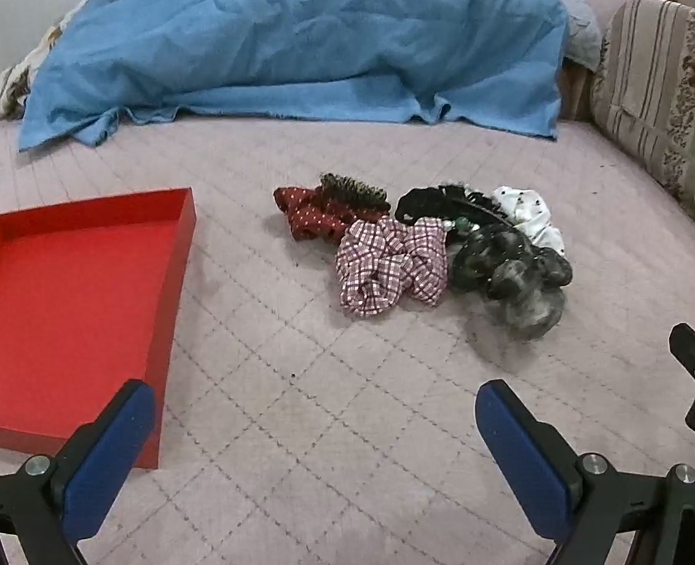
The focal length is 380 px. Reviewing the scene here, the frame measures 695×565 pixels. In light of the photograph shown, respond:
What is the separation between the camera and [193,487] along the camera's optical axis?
0.164 metres

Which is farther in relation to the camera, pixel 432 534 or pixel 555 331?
pixel 555 331

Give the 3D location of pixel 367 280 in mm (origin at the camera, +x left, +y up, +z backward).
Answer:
(-13, 1, -254)

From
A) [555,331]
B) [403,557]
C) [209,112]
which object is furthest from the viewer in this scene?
[209,112]

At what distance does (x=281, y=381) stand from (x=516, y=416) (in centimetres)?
15.9

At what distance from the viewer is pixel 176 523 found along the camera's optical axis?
0.148 m

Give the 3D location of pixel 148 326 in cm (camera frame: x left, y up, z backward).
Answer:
(13.7, -3.1, -23.5)

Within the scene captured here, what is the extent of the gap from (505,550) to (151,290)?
0.289 m

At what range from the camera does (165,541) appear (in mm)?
140

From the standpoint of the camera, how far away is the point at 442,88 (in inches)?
22.18

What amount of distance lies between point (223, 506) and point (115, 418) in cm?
11.4

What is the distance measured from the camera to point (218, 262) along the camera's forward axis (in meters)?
0.290

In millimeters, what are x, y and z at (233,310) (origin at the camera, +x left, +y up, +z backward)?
(80, -20, -258)

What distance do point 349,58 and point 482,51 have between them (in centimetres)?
23.2

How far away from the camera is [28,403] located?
17.3 centimetres

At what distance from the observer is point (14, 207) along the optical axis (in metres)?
0.329

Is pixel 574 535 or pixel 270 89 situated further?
pixel 270 89

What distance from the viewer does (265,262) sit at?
29.5 cm

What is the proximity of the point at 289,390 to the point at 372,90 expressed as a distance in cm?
49.2

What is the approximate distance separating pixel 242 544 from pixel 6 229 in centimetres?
37.9

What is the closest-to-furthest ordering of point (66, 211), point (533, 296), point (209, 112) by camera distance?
point (533, 296)
point (66, 211)
point (209, 112)

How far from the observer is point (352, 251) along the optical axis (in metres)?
0.265
